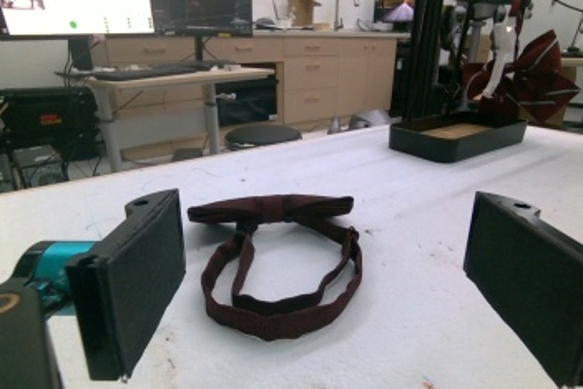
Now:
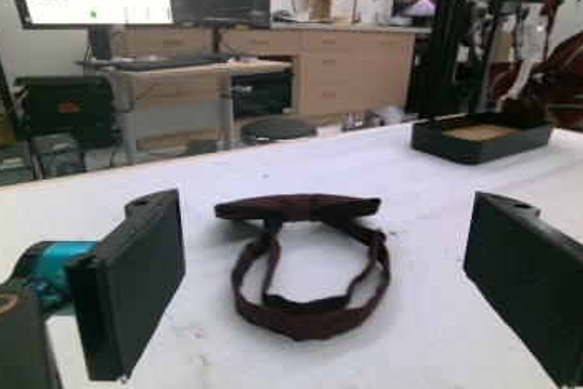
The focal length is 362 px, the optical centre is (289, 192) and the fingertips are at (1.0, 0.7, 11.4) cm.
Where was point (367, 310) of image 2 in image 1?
[339, 307]
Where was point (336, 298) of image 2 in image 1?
[306, 296]
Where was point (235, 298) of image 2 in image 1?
[205, 300]
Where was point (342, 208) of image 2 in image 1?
[316, 208]
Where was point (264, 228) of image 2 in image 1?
[237, 230]
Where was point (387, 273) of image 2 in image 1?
[359, 270]
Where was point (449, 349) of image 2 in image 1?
[419, 343]
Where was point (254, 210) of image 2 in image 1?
[228, 212]
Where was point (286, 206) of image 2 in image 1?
[260, 208]
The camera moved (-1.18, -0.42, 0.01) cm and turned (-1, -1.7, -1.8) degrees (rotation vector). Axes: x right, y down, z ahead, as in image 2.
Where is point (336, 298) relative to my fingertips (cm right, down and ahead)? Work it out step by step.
Match in image 1: (306, 296)
Lens distortion: small
Without the rotation = (306, 296) rotated by (1, 1.7, 1.8) degrees = (314, 290)
Disparity in x = 314 - 336 = -22 px
Pixels from centre = 314 - 289 = 25 px
Depth = (focal length * move right - pixels from centre * move ahead) / disparity = (362 * (-1.18) - 25 * 0.01) / (-22) = (-427.16 - 0.25) / (-22) = -427.41 / (-22) = 19.4 cm
Right of the camera = (x - centre x) * depth / focal length = (336 - 289) * 19.4 / 362 = 2.5 cm
Down from the camera = (y - centre y) * depth / focal length = (298 - 192) * 19.4 / 362 = 5.7 cm
From the fingertips = (right, down, depth) - fingertips = (2.5, 5.7, 19.4) - (1.0, 0.7, 11.4) = (1.5, 5.0, 8.0) cm
Between the fingers? no
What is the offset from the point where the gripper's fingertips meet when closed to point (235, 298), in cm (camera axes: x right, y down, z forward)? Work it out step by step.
Match in image 1: (205, 300)
Lens distortion: small
Without the rotation = (205, 300) rotated by (1, 1.7, 1.8) degrees = (213, 290)
Disparity in x = 213 - 235 = -22 px
Pixels from centre = 213 - 289 = -76 px
Depth = (focal length * move right - pixels from centre * move ahead) / disparity = (362 * (-1.18) - (-76) * 0.01) / (-22) = (-427.16 - (-0.76)) / (-22) = -426.4 / (-22) = 19.4 cm
Right of the camera = (x - centre x) * depth / focal length = (235 - 289) * 19.4 / 362 = -2.9 cm
Down from the camera = (y - centre y) * depth / focal length = (298 - 192) * 19.4 / 362 = 5.7 cm
From the fingertips = (right, down, depth) - fingertips = (-2.9, 5.7, 19.4) - (1.0, 0.7, 11.4) = (-3.9, 5.0, 8.0) cm
Between the fingers? no
